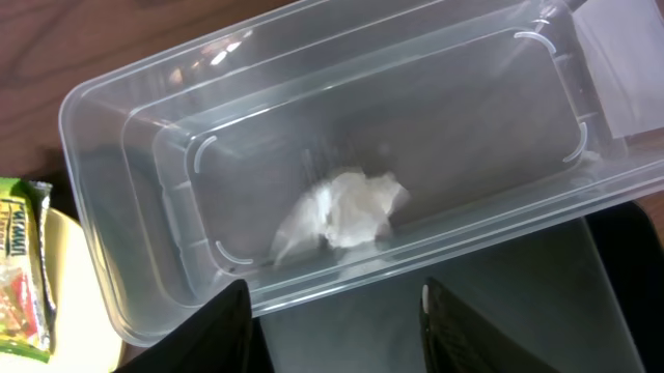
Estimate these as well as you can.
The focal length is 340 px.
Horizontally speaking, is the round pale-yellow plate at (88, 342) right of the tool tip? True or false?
false

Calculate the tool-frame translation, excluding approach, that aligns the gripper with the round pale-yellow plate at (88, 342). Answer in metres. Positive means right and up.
-0.182, -0.142

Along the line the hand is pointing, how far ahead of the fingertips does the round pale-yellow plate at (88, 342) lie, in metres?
0.106

